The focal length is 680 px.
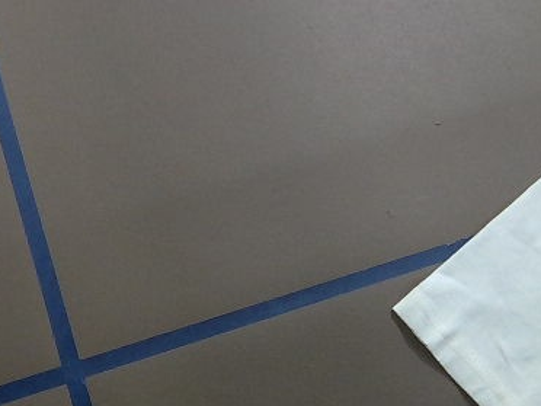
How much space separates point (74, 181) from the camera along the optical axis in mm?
395

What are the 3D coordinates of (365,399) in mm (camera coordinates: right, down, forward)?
(54, 111, 380)

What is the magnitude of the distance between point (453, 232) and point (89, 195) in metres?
0.221

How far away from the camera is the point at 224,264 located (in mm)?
392

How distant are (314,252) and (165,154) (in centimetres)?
10.7

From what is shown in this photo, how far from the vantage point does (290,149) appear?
0.421 metres

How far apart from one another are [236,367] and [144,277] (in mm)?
73

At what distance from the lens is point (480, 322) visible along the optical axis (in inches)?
15.87

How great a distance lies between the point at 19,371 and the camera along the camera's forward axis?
0.357 metres

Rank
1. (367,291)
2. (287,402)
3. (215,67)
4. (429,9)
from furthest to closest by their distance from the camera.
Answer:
(429,9) > (215,67) > (367,291) > (287,402)

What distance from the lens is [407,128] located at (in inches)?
17.22

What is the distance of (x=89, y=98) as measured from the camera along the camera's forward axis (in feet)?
1.354

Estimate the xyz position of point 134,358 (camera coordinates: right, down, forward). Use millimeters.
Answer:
(-75, 86, 368)

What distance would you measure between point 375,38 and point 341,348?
0.205 metres

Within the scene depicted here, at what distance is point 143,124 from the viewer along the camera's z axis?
1.353 ft

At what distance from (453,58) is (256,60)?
131 mm

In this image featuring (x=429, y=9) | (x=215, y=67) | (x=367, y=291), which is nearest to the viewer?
(x=367, y=291)

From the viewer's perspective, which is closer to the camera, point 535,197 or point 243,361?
point 243,361

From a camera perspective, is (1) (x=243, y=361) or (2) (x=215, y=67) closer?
(1) (x=243, y=361)

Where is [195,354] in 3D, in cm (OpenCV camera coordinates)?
(-4.2, 8.5, 37.4)

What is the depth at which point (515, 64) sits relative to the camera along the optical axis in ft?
1.524

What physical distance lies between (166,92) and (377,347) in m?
0.200
